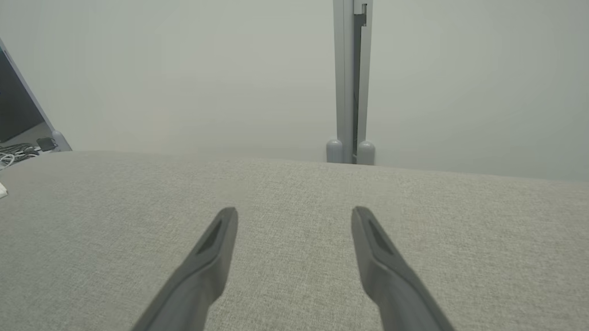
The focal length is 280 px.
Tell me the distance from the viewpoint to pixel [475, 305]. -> 0.166 m
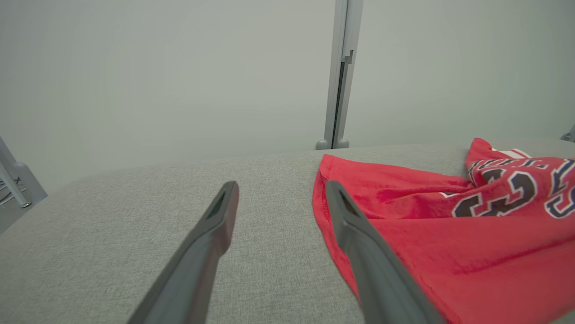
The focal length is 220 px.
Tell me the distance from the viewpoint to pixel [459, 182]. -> 0.266 m
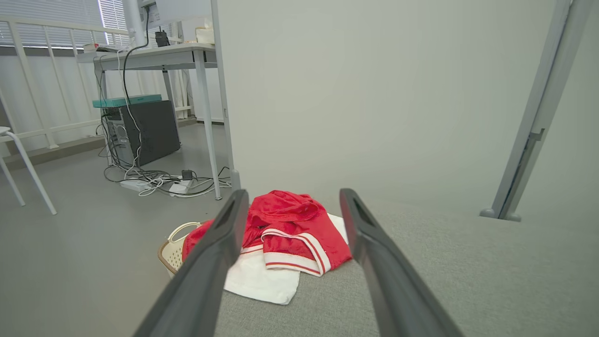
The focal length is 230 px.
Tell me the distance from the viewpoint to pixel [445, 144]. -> 0.701 m
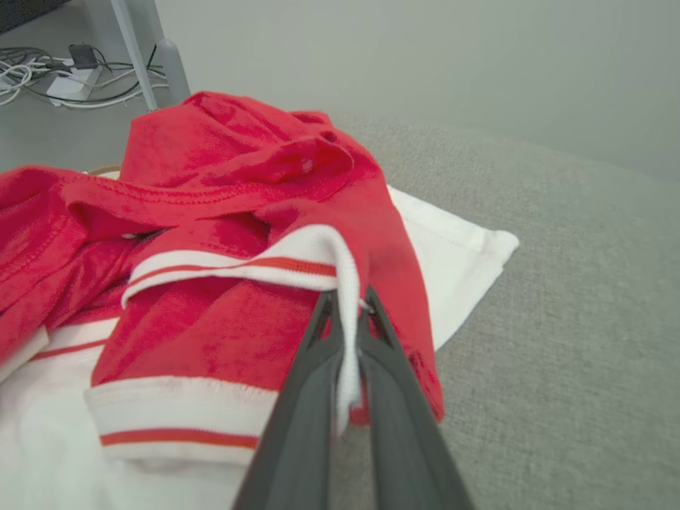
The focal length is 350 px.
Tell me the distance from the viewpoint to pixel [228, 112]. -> 0.194 m
